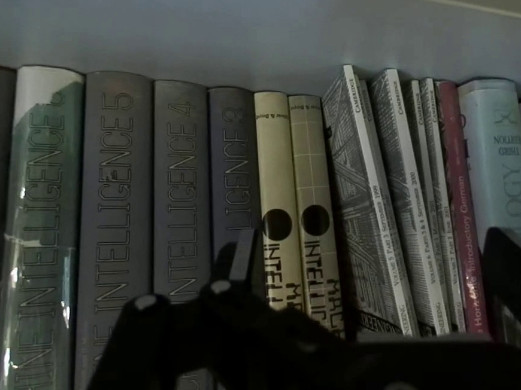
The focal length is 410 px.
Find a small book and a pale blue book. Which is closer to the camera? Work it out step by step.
Small book: pixel (308, 133), depth ≈ 31.8 cm
Pale blue book: pixel (499, 162), depth ≈ 28.4 cm
Compare the depths: 28.4 < 31.8
Answer: pale blue book
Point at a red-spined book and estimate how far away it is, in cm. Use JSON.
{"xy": [459, 192], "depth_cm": 28.8}
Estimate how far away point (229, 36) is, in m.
0.232
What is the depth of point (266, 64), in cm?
26.8
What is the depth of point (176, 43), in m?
0.239
